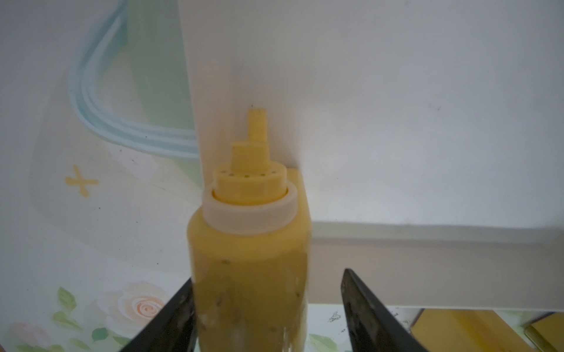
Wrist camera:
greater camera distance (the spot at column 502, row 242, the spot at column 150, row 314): the spot at column 150, row 314
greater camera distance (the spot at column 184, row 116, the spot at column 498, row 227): the spot at column 498, row 227
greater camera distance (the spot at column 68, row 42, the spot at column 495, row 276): the spot at column 495, row 276
